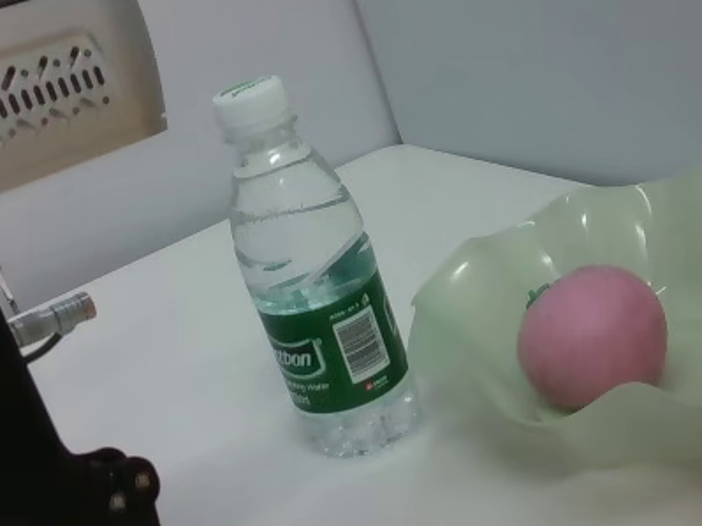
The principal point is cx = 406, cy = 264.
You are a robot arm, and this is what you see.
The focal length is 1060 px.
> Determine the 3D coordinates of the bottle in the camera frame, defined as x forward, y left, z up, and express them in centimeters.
(45.9, 4.5, 0.8)
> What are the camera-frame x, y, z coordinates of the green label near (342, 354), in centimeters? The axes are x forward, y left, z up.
(47.4, 2.8, -4.0)
